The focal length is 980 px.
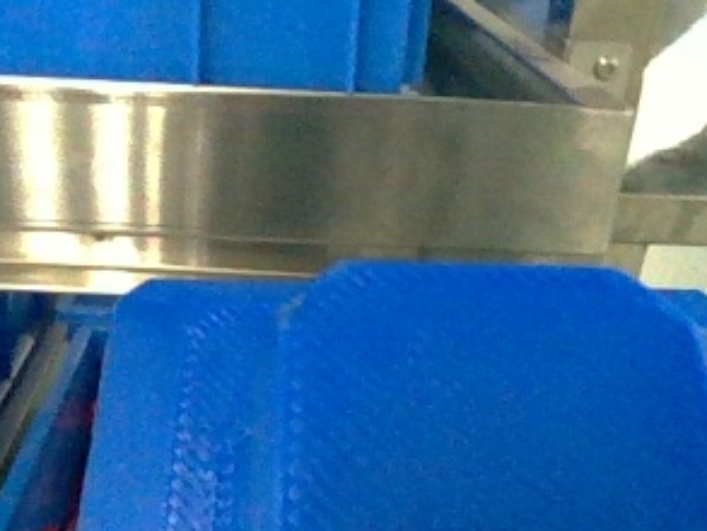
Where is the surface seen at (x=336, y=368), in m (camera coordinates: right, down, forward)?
(-0.001, 0.008, 0.072)

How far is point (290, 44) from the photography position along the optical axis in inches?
16.42

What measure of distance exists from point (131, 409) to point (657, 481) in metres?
0.038

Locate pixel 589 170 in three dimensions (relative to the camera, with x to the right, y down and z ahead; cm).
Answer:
(10.5, -4.2, 44.0)

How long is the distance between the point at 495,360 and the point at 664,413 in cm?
1.2

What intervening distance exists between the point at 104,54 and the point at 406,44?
13.1cm

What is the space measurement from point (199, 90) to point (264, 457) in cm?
34.9

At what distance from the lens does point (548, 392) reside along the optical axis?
2.76 inches

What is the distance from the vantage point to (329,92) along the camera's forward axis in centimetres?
41.1

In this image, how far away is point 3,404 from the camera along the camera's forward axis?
1.173m

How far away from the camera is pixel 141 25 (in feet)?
1.348

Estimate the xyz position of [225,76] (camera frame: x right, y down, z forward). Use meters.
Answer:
(-0.055, -0.082, 0.421)

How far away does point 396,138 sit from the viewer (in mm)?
421

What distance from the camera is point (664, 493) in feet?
0.219

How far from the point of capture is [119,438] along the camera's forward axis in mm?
73

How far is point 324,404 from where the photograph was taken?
0.071 m

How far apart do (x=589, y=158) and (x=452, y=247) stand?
0.072 metres
